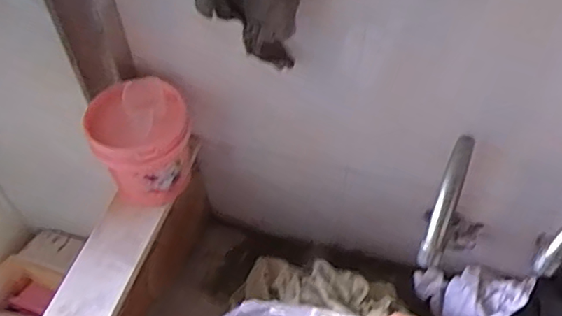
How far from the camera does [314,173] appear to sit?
772 millimetres

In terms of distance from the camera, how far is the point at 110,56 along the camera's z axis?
66.1 centimetres

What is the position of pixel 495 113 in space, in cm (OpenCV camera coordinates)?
(25.4, -5.2, 63.9)

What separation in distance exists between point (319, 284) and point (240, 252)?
208 mm

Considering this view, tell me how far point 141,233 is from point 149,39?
0.247 meters

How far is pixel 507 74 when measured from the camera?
2.024 feet

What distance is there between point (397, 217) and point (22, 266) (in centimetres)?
83.8

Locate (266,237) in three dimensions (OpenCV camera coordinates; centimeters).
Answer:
(-2.8, 14.3, 93.9)

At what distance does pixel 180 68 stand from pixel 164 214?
19.3 centimetres

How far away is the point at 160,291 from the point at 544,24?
0.593 metres

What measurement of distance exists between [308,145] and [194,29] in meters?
0.213

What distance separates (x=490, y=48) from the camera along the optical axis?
60.0 cm

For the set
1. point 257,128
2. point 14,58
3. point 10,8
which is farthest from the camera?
point 14,58

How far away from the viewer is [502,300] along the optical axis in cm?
74.3

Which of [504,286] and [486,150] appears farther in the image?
[504,286]

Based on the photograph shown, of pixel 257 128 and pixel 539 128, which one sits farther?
pixel 257 128

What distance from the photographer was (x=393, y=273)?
859 millimetres

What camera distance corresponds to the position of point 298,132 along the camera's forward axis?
2.307 ft

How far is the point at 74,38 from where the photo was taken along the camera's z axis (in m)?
0.644

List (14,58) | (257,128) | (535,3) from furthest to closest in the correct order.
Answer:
(14,58) > (257,128) > (535,3)

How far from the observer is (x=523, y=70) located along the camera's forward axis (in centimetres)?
61.2

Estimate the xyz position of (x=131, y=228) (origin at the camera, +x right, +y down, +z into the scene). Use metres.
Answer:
(-0.194, 0.092, 0.669)
